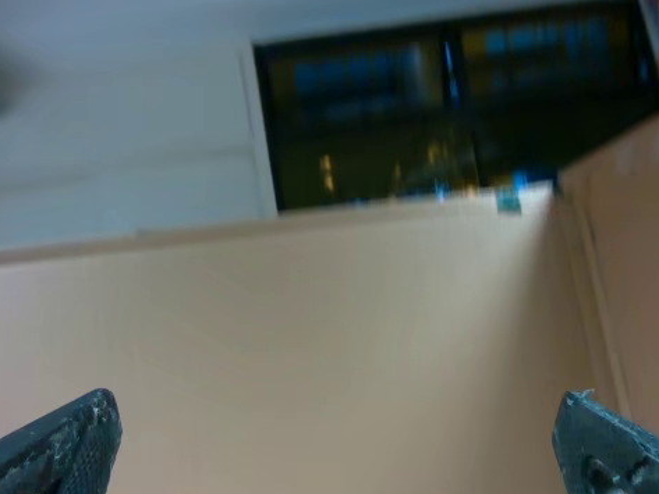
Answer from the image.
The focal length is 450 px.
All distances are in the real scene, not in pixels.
est. distance point (481, 436) to point (578, 299) - 323 mm
point (578, 299) depth (from camera) - 866 mm
depth reading for point (330, 150) - 2657 mm
